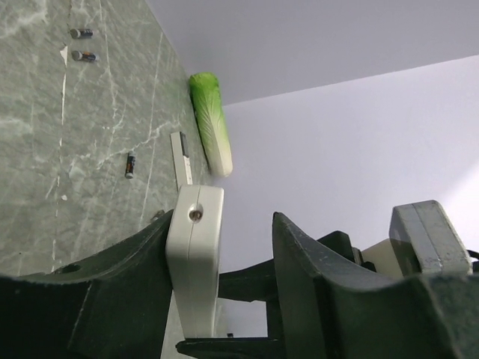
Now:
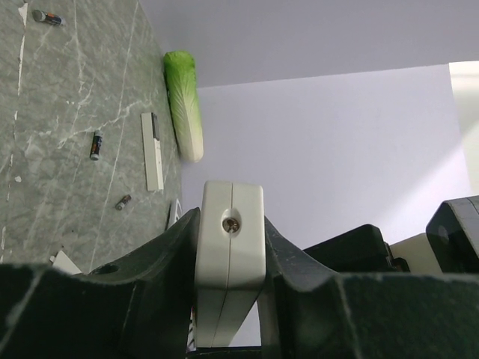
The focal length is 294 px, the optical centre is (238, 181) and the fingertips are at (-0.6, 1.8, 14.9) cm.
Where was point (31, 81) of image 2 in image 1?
[72, 112]
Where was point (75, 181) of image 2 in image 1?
[113, 198]
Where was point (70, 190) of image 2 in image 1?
[109, 206]
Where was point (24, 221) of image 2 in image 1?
[70, 234]
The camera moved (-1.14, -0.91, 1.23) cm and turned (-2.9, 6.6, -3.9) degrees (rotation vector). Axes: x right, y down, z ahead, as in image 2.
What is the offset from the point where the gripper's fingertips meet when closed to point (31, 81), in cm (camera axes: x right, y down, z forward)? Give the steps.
Same point in image 1: (72, 112)
Lens distortion: small
Corrected for the turn = (72, 112) rotated by (2.9, -6.6, 3.9) degrees = (27, 77)
Shift in x = 27 − 31 = -4 px, too small to triangulate
Depth by eye ≈ 27.9 cm
Right of the camera ≈ -20.0 cm
Down from the camera ≈ -9.6 cm
From the fingertips = (right, down, depth) − fingertips = (-20.0, -9.6, 27.9) − (-0.6, 1.8, 14.9) = (-19.4, -11.4, 13.0) cm
Between the fingers? no
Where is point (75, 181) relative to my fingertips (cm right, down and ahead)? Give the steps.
Same point in image 1: (113, 198)
Lens distortion: small
Corrected for the turn = (113, 198) rotated by (2.9, -6.6, 3.9) degrees = (70, 173)
Shift in y = 173 − 181 = -8 px, too small to triangulate
Depth by eye ≈ 33.4 cm
Right of the camera ≈ -18.8 cm
Down from the camera ≈ 0.0 cm
From the fingertips = (right, down, depth) − fingertips = (-18.8, 0.0, 33.4) − (-0.6, 1.8, 14.9) = (-18.2, -1.8, 18.5) cm
Between the fingers? no
